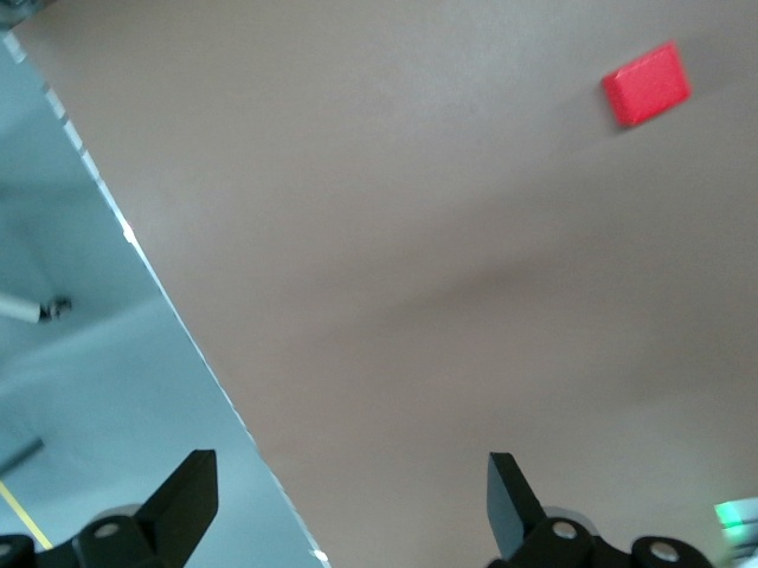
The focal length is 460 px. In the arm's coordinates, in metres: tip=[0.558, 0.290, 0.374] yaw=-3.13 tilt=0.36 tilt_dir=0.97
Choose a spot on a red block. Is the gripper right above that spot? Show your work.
Red block: at (651, 83)
Spot straight below the gripper: (443, 220)
Gap right in the image ≈ 0.178 m
Gap up in the image ≈ 0.133 m
Image right, in the arm's axes = (cos(yaw), sin(yaw)) = (cos(-3.13), sin(-3.13)) = (-1.000, -0.012)
Image up, in the arm's axes = (-sin(yaw), cos(yaw)) = (0.012, -1.000)
Move = gap right * image right + gap up * image up = 0.178 * (-1.000, -0.012) + 0.133 * (0.012, -1.000) = (-0.176, -0.135) m
Target = tip + move = (0.558, 0.290) + (-0.176, -0.135) = (0.382, 0.155) m
Distance to move = sqrt((-0.176)^2 + (-0.135)^2) = 0.222 m
Lined up (within 0.02 m)? 0.222 >= 0.02, so no
